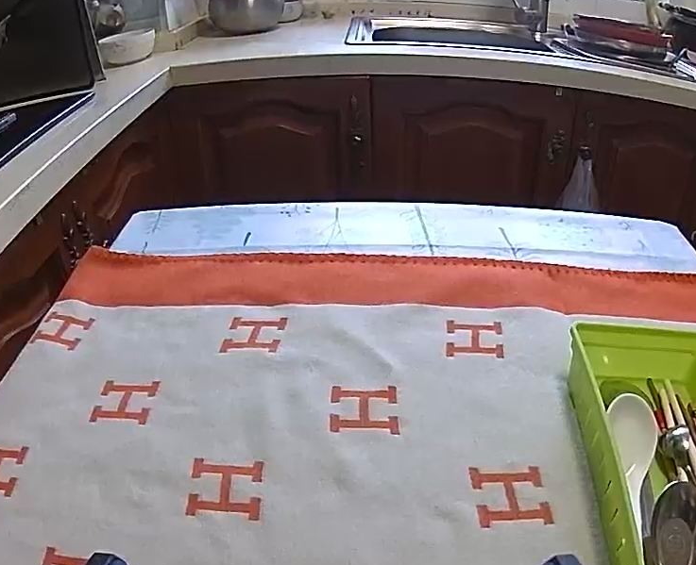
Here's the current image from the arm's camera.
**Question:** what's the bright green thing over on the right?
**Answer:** a plastic cutlery tray

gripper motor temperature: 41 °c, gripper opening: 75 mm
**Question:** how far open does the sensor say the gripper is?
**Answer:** 75 mm

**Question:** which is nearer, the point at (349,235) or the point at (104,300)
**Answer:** The point at (104,300)

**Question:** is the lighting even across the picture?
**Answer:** no, the countertop by the sink is brightly lit while the cabinets below it are quite dark.

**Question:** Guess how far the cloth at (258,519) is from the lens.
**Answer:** Approximately 0.310 meters

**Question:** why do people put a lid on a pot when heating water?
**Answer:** it traps the heat and steam so the water boils faster.

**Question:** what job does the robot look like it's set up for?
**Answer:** probably handling or sorting utensils

